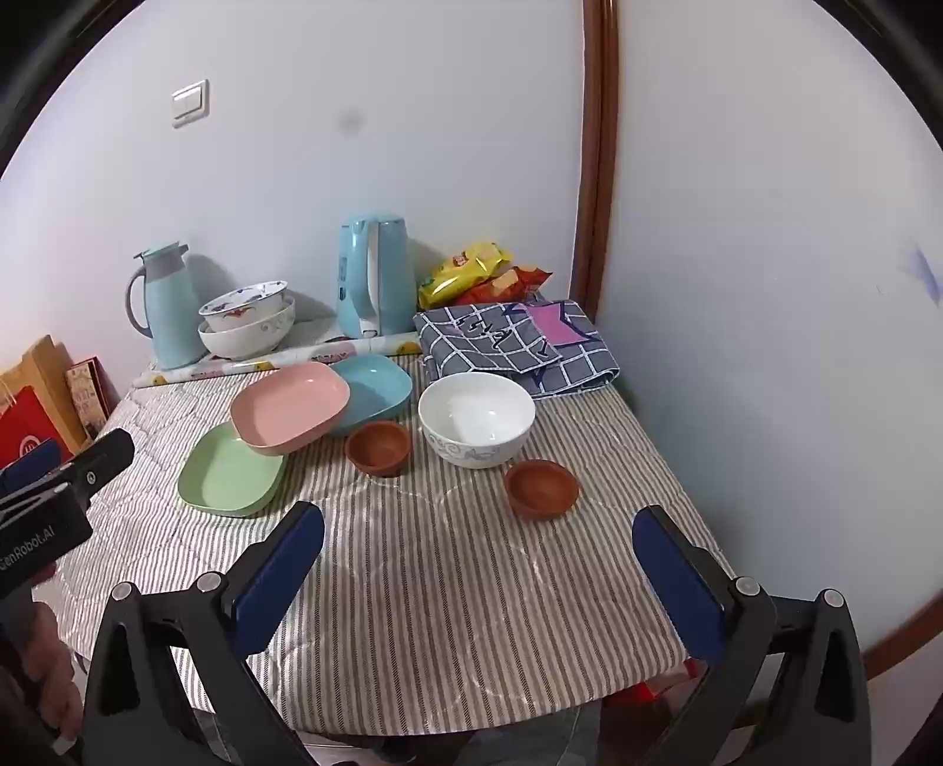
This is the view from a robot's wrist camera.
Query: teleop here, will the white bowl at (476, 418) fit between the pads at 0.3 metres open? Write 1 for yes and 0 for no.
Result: 1
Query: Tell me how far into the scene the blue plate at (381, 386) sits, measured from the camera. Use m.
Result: ~0.484 metres
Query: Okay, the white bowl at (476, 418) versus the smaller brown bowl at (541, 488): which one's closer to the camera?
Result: The smaller brown bowl
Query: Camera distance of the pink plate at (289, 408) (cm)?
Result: ~40.6 centimetres
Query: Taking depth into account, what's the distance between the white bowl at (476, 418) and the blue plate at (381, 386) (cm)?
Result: ~15.1 centimetres
